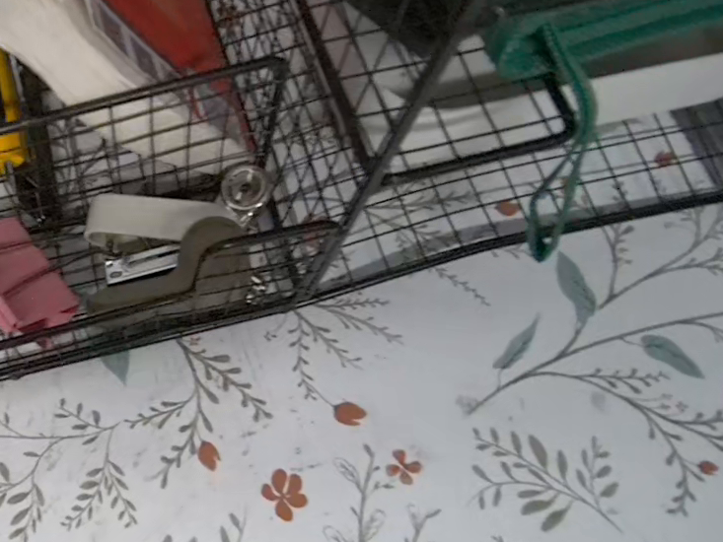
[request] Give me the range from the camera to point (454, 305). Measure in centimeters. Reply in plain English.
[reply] Close to 30.8 centimeters.
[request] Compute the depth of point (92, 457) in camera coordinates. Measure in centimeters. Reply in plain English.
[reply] I'd estimate 24.1 centimeters.
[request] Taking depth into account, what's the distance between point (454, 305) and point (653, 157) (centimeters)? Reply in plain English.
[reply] Close to 11.3 centimeters.
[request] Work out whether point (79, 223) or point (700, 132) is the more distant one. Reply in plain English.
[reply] Point (700, 132) is the more distant one.
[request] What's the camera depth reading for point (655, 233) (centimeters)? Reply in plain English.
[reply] Roughly 34.7 centimeters from the viewpoint.
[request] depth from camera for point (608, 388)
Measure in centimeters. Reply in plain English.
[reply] I'd say 31.3 centimeters.
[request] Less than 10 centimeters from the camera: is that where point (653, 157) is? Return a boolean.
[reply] false
